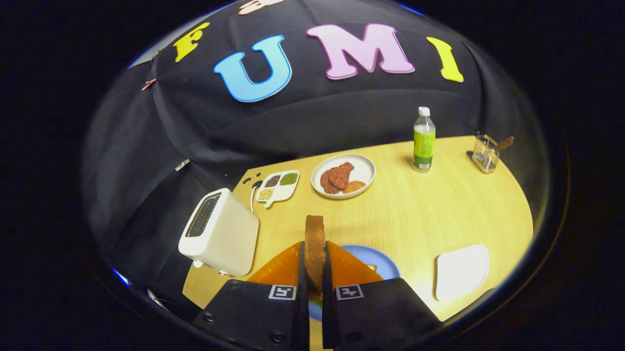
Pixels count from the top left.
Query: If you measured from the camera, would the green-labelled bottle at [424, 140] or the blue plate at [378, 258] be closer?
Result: Should be the blue plate.
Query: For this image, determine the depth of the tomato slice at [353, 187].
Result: The tomato slice at [353, 187] sits about 45.5 centimetres away.
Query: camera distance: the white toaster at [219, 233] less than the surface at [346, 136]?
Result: Yes.
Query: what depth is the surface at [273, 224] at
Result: It's about 44.5 centimetres away.
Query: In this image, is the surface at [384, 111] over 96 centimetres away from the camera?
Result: No.
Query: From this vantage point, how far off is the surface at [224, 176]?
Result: 90.3 centimetres or so.
